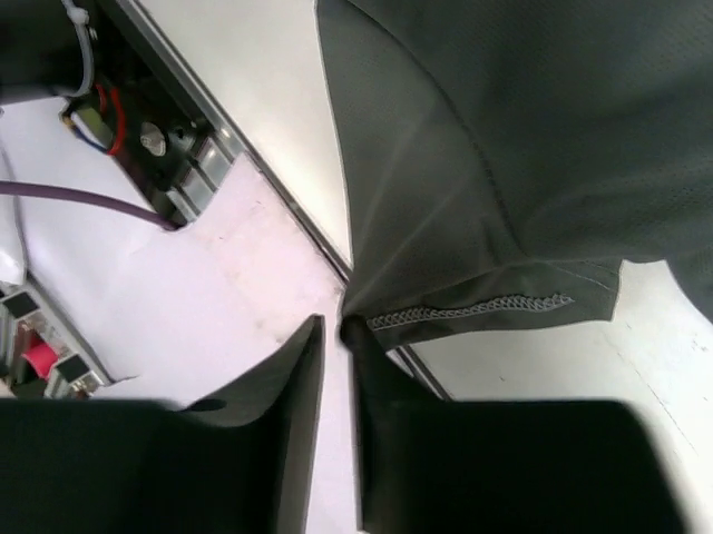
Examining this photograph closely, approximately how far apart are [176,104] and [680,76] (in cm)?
23.3

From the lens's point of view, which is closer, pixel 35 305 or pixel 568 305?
pixel 568 305

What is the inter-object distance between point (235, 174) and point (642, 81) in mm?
198

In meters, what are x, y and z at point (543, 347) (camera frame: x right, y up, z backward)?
(0.084, -0.033, -0.196)

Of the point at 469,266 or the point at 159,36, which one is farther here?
the point at 159,36

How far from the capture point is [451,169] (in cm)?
17.0

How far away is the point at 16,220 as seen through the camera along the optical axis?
0.501m

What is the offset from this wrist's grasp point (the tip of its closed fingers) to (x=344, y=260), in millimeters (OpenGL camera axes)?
(0, 24, -87)

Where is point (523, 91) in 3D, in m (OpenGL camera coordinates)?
(0.055, 0.061, -0.144)

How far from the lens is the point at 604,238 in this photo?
5.62 inches

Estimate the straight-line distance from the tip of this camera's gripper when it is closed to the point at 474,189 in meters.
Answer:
0.073

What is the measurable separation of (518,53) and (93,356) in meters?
0.633

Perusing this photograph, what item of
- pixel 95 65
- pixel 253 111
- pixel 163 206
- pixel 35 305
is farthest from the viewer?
pixel 35 305

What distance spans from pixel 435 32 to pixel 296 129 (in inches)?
3.34

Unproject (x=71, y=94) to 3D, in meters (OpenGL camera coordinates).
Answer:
(-0.170, 0.107, -0.257)

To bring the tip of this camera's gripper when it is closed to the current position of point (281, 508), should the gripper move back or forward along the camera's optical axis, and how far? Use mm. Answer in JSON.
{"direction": "back", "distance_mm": 54}

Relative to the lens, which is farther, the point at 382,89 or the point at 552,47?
the point at 382,89

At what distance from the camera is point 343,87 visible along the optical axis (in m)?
0.183

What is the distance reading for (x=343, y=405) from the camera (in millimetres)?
299

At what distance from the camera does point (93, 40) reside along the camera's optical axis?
24.2cm

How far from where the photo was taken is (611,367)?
182 millimetres

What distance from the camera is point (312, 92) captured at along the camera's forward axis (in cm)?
19.8

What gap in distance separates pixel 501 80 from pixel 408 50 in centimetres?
3.8

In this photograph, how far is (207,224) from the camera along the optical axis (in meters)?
0.289

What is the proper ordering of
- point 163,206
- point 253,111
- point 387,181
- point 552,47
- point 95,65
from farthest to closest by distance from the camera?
point 163,206 > point 95,65 > point 253,111 > point 387,181 > point 552,47

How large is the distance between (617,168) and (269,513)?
0.136 m

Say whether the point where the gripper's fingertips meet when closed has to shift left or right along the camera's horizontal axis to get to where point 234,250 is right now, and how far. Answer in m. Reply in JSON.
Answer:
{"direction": "left", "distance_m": 0.074}
